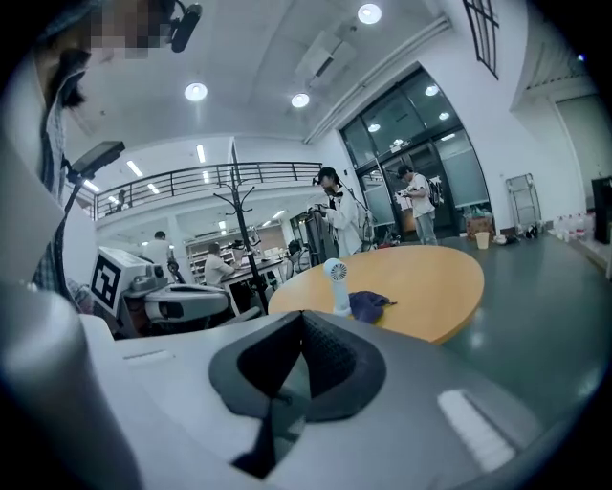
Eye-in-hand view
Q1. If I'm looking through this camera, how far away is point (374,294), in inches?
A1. 15.1 inches.

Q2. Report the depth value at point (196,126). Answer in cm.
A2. 275.7 centimetres.

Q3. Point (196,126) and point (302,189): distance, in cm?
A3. 367.0 centimetres.

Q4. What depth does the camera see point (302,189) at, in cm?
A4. 442.6 centimetres.

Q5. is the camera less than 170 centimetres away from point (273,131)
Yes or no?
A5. No.

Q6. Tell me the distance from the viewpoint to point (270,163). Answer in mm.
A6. 4132 millimetres.

